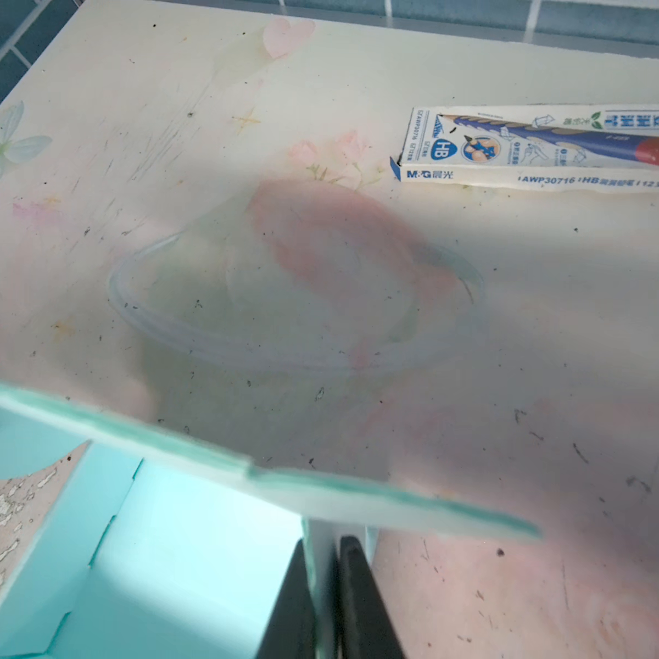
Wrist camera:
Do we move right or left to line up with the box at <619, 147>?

right

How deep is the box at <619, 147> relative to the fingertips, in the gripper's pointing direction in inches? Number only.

6.9

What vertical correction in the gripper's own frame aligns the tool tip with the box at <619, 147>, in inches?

up by 3.4

